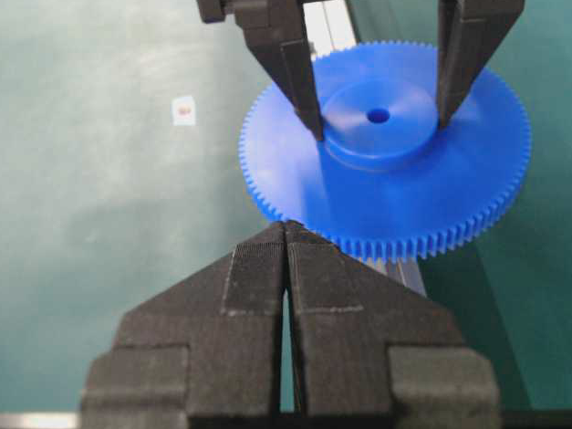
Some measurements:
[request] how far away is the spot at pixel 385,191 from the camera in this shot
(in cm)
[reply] 25.4 cm
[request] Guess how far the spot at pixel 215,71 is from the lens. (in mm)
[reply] 487 mm
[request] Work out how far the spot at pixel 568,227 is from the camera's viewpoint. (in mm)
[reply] 380 mm
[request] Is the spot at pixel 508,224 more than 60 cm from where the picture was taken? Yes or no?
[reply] no
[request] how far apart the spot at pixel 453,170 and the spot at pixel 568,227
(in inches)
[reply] 6.7 in
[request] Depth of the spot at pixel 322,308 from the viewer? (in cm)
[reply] 9.8 cm
